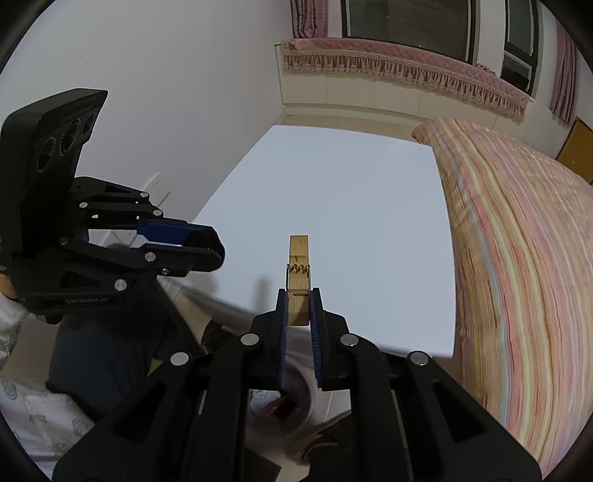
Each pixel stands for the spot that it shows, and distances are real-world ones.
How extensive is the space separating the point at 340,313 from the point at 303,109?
5.626ft

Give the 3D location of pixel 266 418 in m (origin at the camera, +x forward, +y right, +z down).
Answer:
(0.480, -0.083, 0.485)

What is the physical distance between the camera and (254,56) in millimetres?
959

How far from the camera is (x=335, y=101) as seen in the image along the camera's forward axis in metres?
1.428

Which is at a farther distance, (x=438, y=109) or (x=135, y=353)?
(x=438, y=109)

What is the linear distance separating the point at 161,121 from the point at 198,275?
0.615 m

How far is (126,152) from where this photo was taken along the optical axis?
0.470 meters

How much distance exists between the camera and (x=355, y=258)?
24.2 cm

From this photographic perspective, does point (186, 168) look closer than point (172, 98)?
No

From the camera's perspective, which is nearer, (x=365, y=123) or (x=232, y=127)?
(x=232, y=127)

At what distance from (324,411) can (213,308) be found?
0.480 metres

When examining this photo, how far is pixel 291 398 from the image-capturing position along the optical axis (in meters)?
0.519

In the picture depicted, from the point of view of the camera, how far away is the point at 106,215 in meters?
0.123

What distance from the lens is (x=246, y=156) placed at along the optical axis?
0.393m

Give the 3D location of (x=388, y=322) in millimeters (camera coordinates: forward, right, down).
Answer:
(194, 87, 78)

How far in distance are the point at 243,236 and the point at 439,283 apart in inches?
9.30

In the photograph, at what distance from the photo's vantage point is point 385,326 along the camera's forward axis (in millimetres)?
192
